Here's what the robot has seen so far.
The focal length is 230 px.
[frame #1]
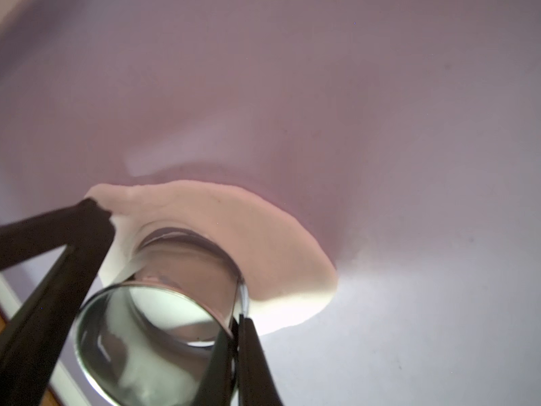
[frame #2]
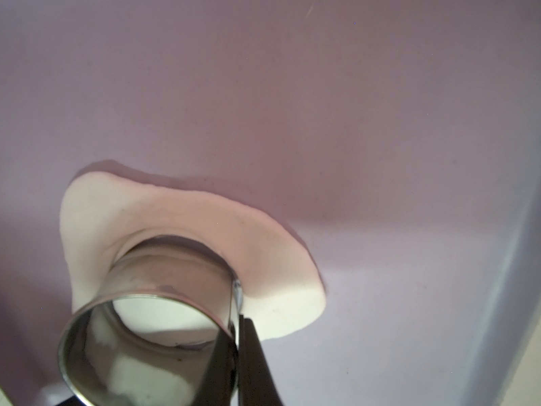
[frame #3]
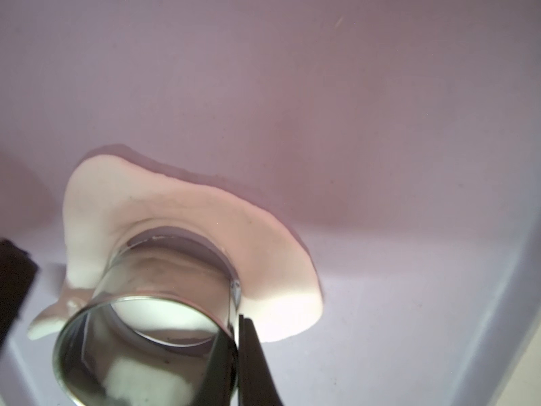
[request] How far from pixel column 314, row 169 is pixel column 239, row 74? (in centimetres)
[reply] 4.5
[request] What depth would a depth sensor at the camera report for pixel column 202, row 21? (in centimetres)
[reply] 7.6
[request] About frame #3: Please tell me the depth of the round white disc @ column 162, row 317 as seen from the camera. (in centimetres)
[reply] 10.6
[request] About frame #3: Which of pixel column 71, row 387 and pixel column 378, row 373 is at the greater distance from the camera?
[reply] pixel column 378, row 373
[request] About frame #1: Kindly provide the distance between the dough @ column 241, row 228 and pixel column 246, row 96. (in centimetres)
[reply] 5.3
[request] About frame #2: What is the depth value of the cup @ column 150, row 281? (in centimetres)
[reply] 8.0
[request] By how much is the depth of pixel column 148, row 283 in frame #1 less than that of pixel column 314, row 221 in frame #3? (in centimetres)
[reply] 2.5
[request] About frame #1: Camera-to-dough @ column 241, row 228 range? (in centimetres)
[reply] 10.6
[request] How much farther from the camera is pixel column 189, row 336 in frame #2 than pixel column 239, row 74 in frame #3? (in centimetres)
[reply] 3.1
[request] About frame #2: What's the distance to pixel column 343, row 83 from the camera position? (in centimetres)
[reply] 8.7
